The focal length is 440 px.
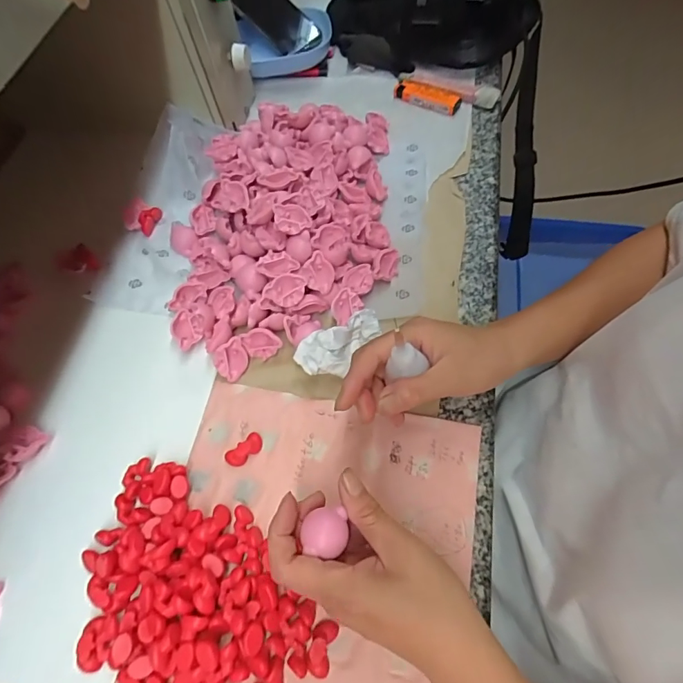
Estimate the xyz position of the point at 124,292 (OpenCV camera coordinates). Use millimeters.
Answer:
(-207, -47, 415)

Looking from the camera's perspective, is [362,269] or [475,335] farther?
[362,269]

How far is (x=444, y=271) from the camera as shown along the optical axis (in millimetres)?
417

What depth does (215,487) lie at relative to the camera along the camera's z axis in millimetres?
347

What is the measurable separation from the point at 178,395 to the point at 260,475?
0.119 m

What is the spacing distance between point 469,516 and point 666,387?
0.508 feet

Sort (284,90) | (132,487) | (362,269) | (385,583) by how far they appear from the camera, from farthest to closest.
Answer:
1. (284,90)
2. (362,269)
3. (132,487)
4. (385,583)

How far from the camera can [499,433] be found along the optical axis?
14.88 inches

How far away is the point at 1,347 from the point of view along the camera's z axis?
1.276 feet

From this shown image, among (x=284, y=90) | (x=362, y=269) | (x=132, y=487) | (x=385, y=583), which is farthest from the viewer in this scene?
(x=284, y=90)

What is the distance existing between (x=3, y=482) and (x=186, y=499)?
0.464ft

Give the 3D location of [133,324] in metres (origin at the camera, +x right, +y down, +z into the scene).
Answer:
(-0.191, -0.016, 0.401)

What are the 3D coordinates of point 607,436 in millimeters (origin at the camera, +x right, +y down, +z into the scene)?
(168, 60, 275)

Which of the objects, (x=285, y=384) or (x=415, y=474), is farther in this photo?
(x=285, y=384)

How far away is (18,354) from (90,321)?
0.065m

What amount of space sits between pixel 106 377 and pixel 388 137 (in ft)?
1.271

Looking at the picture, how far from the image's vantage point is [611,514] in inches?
9.64

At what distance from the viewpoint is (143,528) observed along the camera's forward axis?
31.9 cm

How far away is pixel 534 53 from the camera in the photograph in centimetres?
57.3

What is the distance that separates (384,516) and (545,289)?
115.1 cm

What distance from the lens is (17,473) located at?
34.1 cm

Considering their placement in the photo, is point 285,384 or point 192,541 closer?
point 192,541

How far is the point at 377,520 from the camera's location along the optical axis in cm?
26.1
